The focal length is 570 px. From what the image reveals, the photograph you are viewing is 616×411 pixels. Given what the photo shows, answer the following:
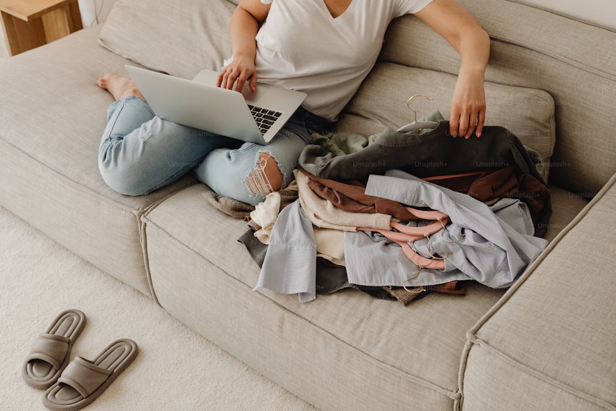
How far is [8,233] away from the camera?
1.84 metres

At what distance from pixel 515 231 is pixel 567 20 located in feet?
2.12

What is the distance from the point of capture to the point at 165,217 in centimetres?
142

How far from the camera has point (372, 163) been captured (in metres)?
1.33

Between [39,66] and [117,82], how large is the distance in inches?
12.0

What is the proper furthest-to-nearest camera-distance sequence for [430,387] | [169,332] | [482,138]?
1. [169,332]
2. [482,138]
3. [430,387]

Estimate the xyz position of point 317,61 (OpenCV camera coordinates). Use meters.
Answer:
(0.03, -0.41, 1.61)

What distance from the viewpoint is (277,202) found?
4.53 ft

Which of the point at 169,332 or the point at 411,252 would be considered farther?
the point at 169,332

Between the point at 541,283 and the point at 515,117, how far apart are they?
52 cm

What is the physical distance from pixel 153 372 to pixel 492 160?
100 cm

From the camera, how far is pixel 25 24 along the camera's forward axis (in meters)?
2.46

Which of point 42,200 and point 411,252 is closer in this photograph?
point 411,252

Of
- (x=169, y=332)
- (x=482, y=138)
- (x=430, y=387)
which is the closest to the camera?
(x=430, y=387)

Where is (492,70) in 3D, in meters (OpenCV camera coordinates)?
(0.49, -0.36, 1.51)

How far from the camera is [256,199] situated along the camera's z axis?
1.44 metres

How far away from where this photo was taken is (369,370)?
44.2 inches

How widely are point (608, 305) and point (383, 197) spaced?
19.8 inches

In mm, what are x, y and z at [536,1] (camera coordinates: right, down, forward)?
(658, -588, 1632)

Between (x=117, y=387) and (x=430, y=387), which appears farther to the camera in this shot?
(x=117, y=387)

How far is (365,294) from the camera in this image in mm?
1217

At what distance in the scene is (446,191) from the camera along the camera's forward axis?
1292 mm

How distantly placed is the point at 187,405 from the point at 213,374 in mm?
103
